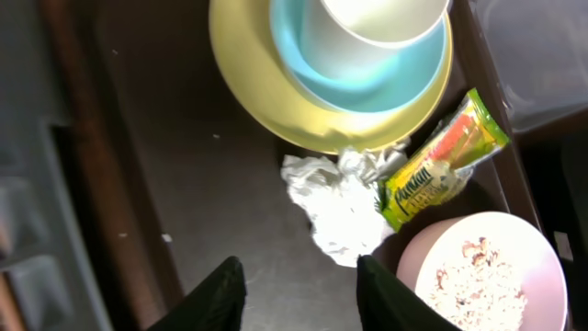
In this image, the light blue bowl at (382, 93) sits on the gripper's right.
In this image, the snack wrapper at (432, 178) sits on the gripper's right.
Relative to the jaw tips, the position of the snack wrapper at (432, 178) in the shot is higher.
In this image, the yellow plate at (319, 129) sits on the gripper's right.
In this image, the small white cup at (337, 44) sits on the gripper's right.
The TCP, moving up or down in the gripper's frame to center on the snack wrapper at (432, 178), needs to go 41 mm down.
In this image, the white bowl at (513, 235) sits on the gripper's right.
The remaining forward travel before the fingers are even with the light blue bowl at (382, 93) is 133 mm.
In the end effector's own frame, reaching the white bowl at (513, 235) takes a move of 163 mm right, 72 mm down and 106 mm forward.
